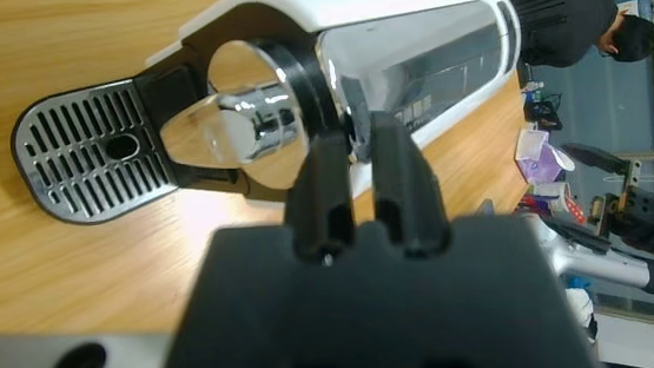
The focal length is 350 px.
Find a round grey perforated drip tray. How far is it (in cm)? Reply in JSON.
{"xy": [88, 161], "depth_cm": 22.1}
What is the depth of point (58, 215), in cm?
20.8
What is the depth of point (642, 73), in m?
2.22
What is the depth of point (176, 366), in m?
0.04
